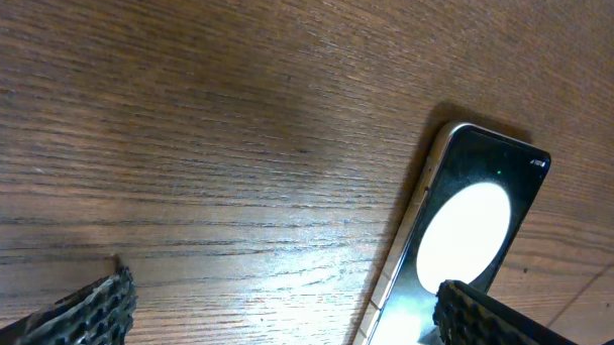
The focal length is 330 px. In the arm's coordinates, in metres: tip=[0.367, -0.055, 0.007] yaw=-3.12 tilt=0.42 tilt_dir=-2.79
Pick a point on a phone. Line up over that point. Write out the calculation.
Phone: pixel (485, 168)
Spot straight below the gripper: (264, 258)
Gap right in the picture ~ 0.093 m
Gap up in the picture ~ 0.025 m
Picture right, in the arm's axes = (cos(yaw), sin(yaw)) = (cos(-3.12), sin(-3.12)) = (-1.000, -0.022)
Picture up, in the arm's axes = (-sin(yaw), cos(yaw)) = (0.022, -1.000)
Move = gap right * picture right + gap up * picture up = 0.093 * (-1.000, -0.022) + 0.025 * (0.022, -1.000) = (-0.092, -0.027) m
Goal = tip + move = (0.367, -0.055) + (-0.092, -0.027) = (0.275, -0.082) m
Length of the move = sqrt((-0.092)**2 + (-0.027)**2) = 0.096 m
Lined up to begin with (within 0.02 m)? 0.096 >= 0.02, so no
